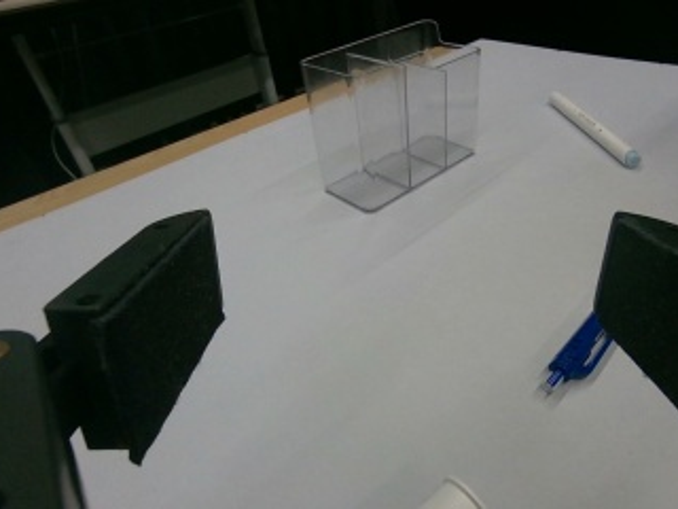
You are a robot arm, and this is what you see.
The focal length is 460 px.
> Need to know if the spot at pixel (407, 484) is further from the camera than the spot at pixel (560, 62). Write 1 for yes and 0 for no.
0
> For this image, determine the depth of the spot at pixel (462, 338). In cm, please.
23.6cm.
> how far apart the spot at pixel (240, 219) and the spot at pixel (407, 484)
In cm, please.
24.0cm.
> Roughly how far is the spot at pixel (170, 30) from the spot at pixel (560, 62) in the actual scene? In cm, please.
188.9cm.
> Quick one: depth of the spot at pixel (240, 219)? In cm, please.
36.3cm.
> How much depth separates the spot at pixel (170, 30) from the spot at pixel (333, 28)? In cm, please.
62.0cm.
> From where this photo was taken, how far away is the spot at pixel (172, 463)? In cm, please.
20.8cm.
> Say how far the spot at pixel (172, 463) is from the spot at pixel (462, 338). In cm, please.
14.9cm.
